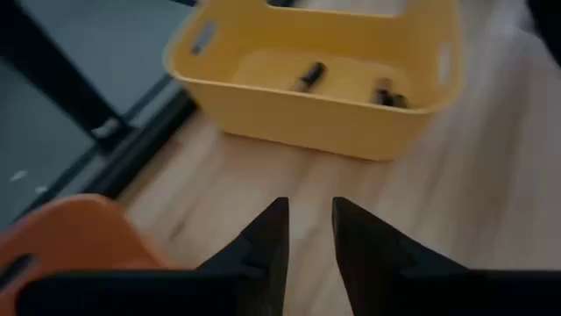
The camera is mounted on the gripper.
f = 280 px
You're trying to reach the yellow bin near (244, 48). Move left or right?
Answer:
left
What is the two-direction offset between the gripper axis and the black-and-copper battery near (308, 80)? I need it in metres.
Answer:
0.015 metres right, then 0.034 metres up
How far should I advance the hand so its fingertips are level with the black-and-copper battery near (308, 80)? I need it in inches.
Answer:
7.5 inches
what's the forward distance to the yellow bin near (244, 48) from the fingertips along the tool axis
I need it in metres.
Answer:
0.227 metres
